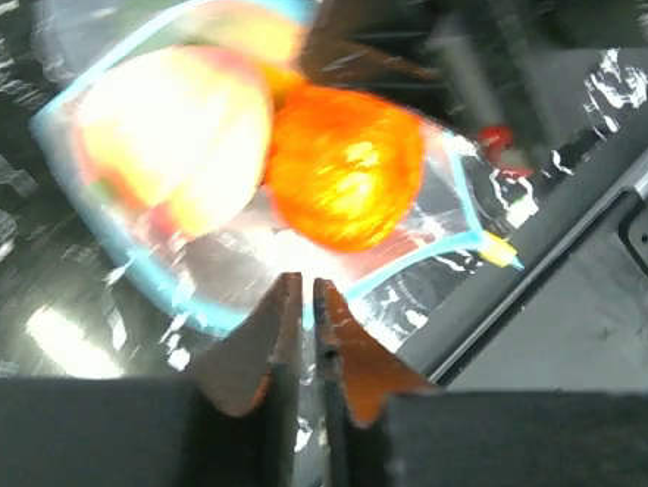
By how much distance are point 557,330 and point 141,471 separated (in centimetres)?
39.2

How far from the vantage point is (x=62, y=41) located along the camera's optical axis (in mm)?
293

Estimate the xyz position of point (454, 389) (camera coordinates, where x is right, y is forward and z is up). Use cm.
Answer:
(1.8, 7.8, -1.9)

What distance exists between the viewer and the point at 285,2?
176 mm

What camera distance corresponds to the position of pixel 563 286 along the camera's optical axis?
388 millimetres

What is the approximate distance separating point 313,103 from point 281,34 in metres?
0.038

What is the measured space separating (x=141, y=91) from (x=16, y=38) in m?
0.139

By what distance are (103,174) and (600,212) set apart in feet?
1.086

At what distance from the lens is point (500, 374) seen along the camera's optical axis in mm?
380

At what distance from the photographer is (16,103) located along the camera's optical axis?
29.2 centimetres

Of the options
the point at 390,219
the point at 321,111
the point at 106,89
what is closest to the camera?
the point at 106,89

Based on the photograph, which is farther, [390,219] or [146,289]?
[146,289]

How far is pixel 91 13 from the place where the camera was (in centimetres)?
29.3

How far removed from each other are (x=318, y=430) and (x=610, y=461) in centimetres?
33.6

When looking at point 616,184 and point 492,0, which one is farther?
point 616,184

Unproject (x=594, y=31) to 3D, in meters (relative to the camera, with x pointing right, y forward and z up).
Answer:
(0.050, 0.103, 0.039)

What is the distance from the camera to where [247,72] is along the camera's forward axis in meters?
0.216

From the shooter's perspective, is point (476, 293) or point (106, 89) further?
point (476, 293)

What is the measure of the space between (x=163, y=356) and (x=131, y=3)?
19.4 centimetres

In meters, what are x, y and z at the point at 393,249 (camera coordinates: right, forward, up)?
(0.029, 0.246, -0.002)

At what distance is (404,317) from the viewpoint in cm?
36.1

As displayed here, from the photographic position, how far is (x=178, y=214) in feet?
0.723

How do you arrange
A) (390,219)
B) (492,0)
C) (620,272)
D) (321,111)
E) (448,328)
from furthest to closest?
(620,272) → (448,328) → (390,219) → (321,111) → (492,0)
